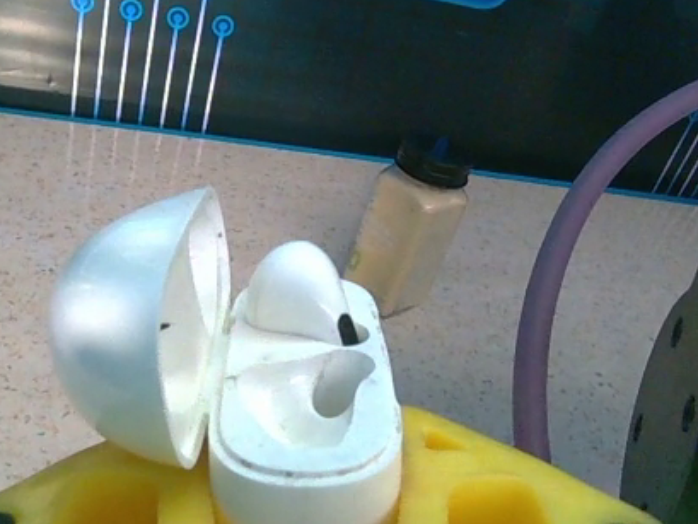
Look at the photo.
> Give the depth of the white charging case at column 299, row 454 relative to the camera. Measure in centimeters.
roughly 6.4 centimeters
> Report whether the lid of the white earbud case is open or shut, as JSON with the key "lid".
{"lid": "open"}
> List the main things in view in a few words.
earbud case, earbud, black-lidded bottle, purple tube, yellow gripper
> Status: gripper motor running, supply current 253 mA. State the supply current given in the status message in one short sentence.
The supply current is 253 mA.
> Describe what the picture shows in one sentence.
A white earbud case with its lid up and a single earbud inside is held near yellow gripper fingers, with a black-lidded bottle and a curved purple tube on the speckled surface beyond.
